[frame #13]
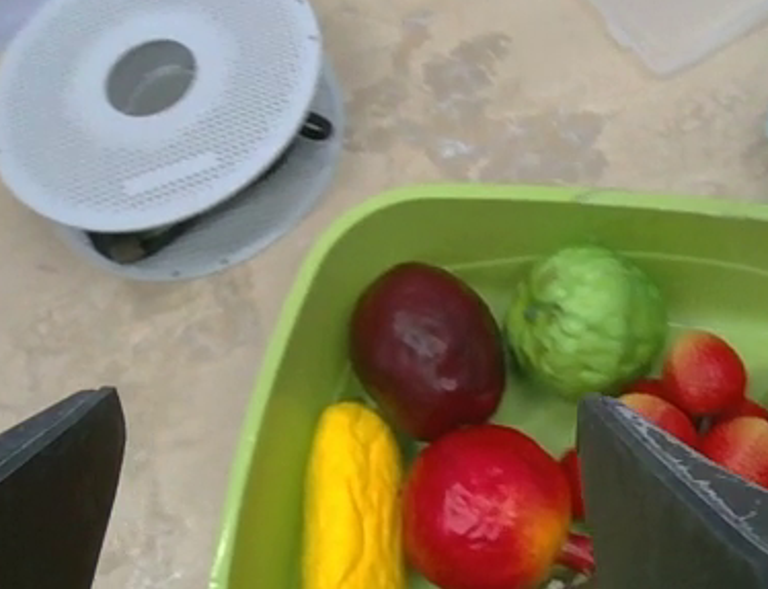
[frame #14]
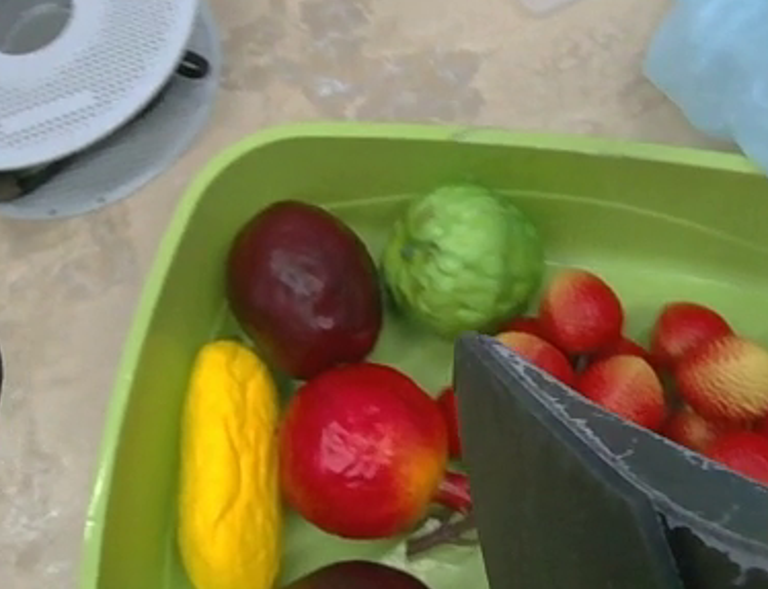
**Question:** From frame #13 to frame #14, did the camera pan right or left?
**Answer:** right

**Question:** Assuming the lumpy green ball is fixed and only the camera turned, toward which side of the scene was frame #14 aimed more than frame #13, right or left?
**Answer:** right

